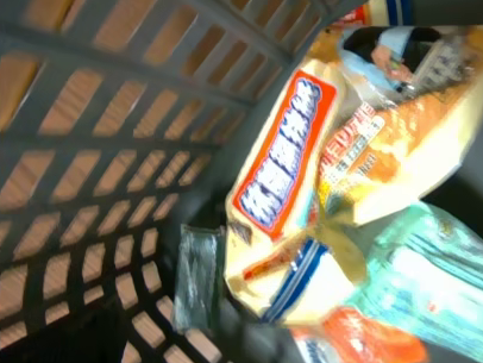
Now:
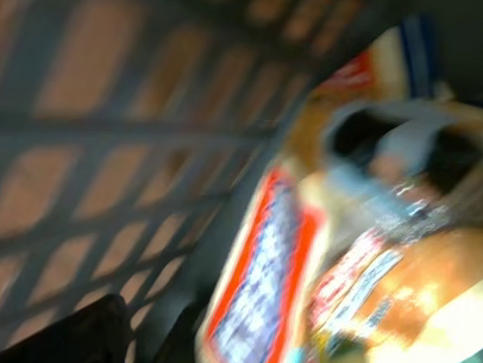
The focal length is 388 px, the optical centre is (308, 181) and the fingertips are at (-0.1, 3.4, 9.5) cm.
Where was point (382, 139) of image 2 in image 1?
[378, 38]
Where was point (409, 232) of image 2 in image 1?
[389, 102]
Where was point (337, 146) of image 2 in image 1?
[347, 47]
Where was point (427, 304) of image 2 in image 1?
[399, 154]
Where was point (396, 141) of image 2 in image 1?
[387, 38]
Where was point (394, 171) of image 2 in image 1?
[385, 59]
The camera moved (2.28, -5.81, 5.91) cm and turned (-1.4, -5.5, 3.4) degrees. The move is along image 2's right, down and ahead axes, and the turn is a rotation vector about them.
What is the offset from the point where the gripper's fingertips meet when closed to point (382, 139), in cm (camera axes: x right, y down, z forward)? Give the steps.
Same point in image 1: (378, 38)
Lens distortion: small
Corrected for the turn = (378, 38) rotated by (1.4, 5.5, -3.4) degrees = (409, 19)
Disparity in y = 19 − 139 = -120 px
Pixels from centre = 19 − 181 = -162 px
Depth = (focal length × move down − pixels from centre × move ahead) ÷ disparity = (388 × (-5.81) − (-162) × 5.91) ÷ (-120) = (-2254.28 − (-957.42)) ÷ (-120) = -1296.86 ÷ (-120) = 10.8 cm
Right of the camera = (x − centre x) × depth ÷ focal length = (382 − 308) × 10.8 ÷ 388 = 2.1 cm
Down from the camera = (y − centre y) × depth ÷ focal length = (139 − 181) × 10.8 ÷ 388 = -1.2 cm
Offset = (right, down, depth) − fingertips = (2.1, -1.2, 10.8) − (-0.1, 3.4, 9.5) = (2.2, -4.6, 1.3) cm
Is that point where the fingertips would close? no
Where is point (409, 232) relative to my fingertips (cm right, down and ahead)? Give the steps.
Same point in image 1: (389, 102)
Lens distortion: small
Corrected for the turn = (389, 102) rotated by (1.4, 5.5, -3.4) degrees = (424, 84)
Disparity in y = 84 − 232 = -148 px
Pixels from centre = 84 − 181 = -97 px
Depth = (focal length × move down − pixels from centre × move ahead) ÷ disparity = (388 × (-5.81) − (-97) × 5.91) ÷ (-148) = (-2254.28 − (-573.27)) ÷ (-148) = -1681.01 ÷ (-148) = 11.4 cm
Right of the camera = (x − centre x) × depth ÷ focal length = (409 − 308) × 11.4 ÷ 388 = 3.0 cm
Down from the camera = (y − centre y) × depth ÷ focal length = (232 − 181) × 11.4 ÷ 388 = 1.5 cm
Offset = (right, down, depth) − fingertips = (3.0, 1.5, 11.4) − (-0.1, 3.4, 9.5) = (3.1, -1.9, 1.9) cm
Is that point where the fingertips would close? no
